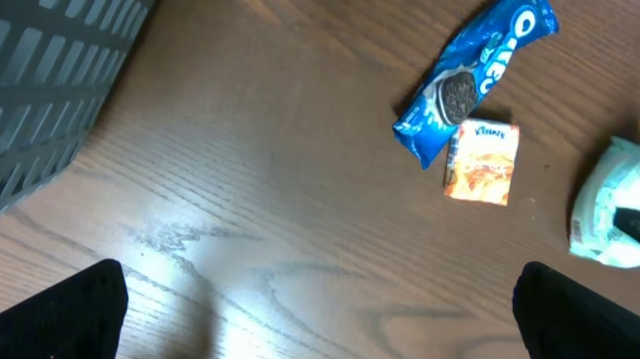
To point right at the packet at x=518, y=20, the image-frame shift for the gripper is up.
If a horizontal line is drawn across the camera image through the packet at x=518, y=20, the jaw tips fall below it.
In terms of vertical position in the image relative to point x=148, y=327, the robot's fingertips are further up.
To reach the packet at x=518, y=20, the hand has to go right.
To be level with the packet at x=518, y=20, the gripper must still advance 0.277 meters.
